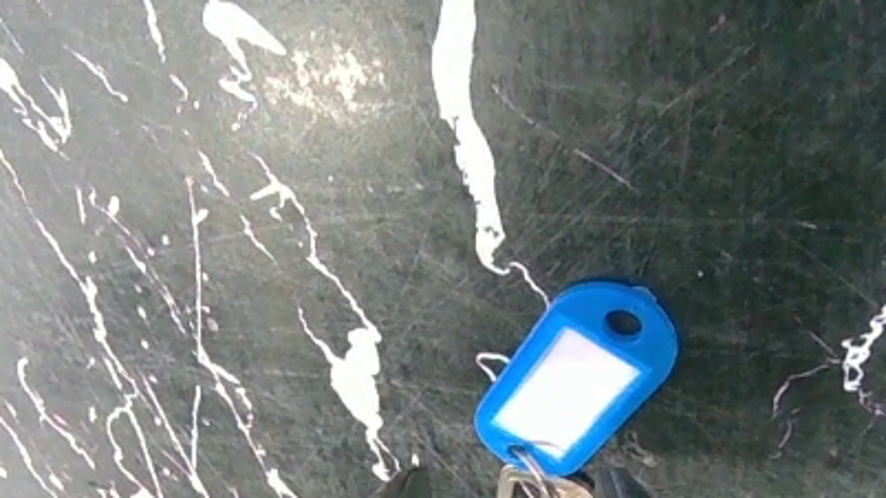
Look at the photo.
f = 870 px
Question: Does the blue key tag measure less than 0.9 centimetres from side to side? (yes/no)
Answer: No.

